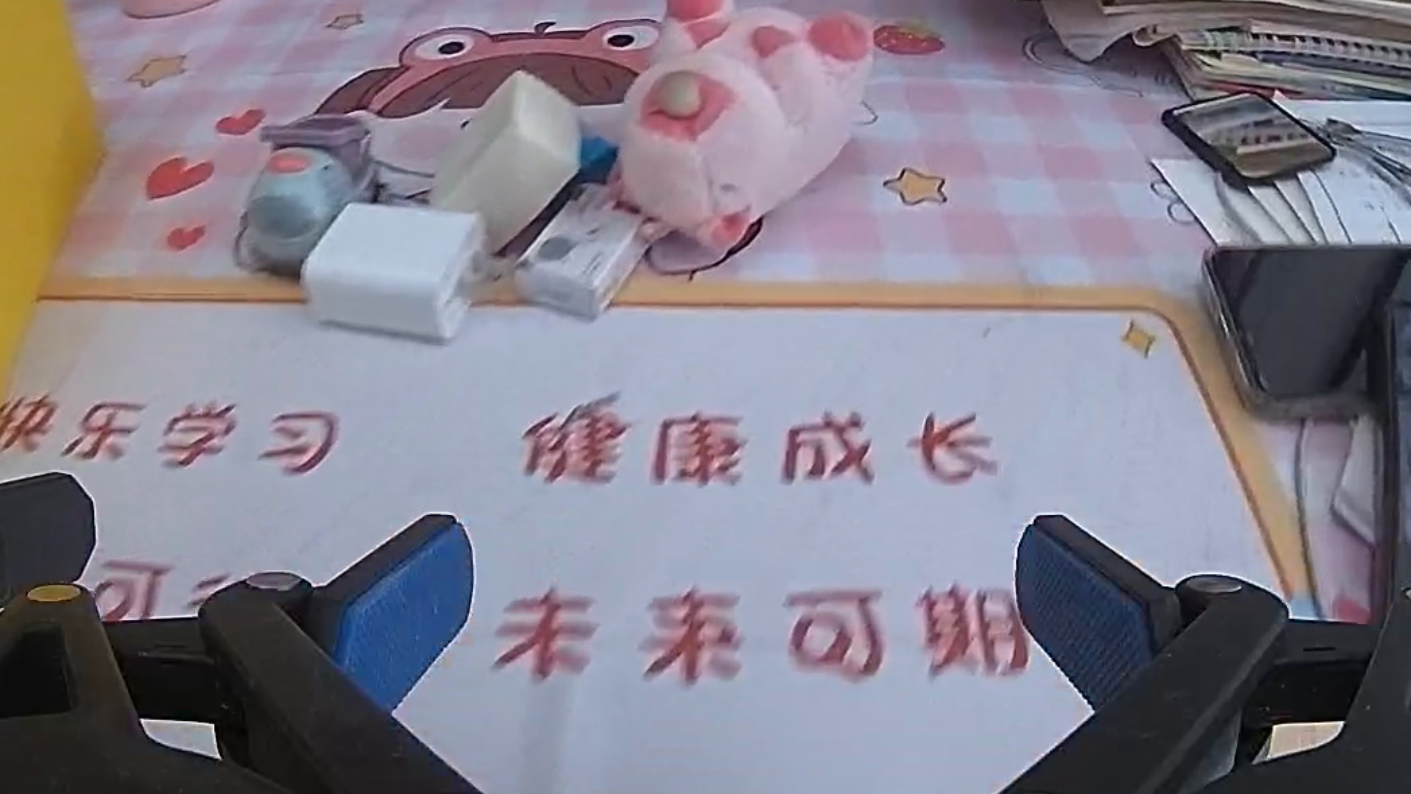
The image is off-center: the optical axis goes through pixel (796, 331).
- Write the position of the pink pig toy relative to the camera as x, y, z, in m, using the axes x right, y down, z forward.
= (0.001, -0.062, 0.330)
